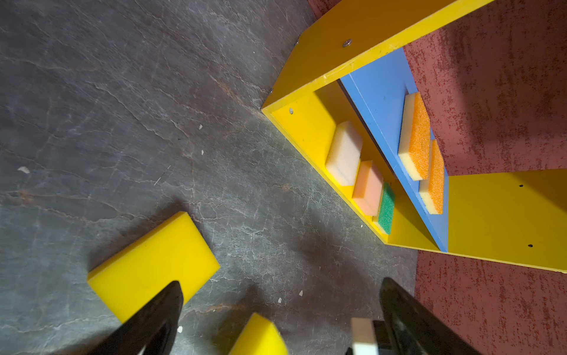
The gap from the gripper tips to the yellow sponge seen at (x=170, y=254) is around 144 mm.
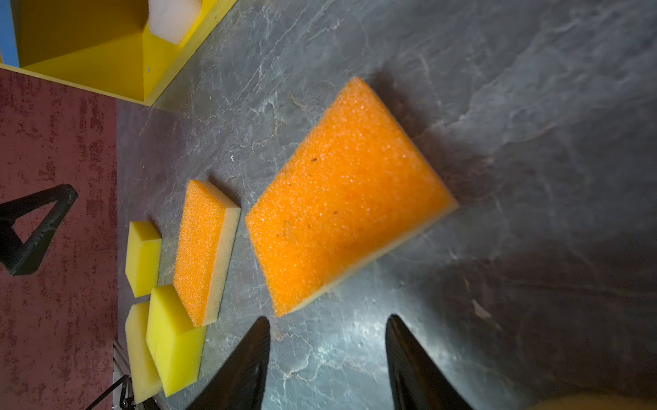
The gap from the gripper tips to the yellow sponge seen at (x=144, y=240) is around 345 mm.
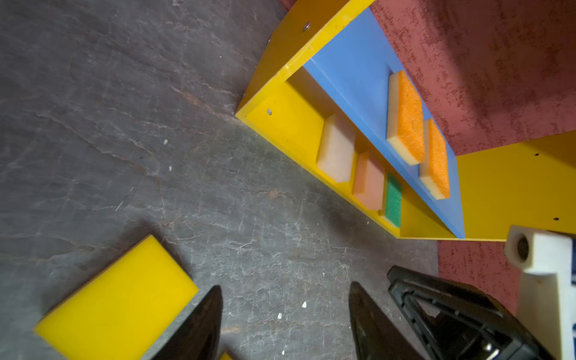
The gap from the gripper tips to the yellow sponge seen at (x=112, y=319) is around 165 mm.
